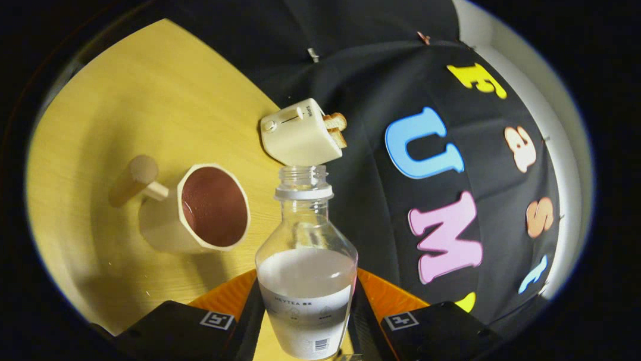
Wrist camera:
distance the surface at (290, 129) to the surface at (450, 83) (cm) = 87.6
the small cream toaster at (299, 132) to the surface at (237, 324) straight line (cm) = 41.5
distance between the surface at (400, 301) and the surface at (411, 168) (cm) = 68.4
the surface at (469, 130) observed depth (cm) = 63.5
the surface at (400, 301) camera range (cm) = 8.3
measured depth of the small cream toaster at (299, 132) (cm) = 42.4
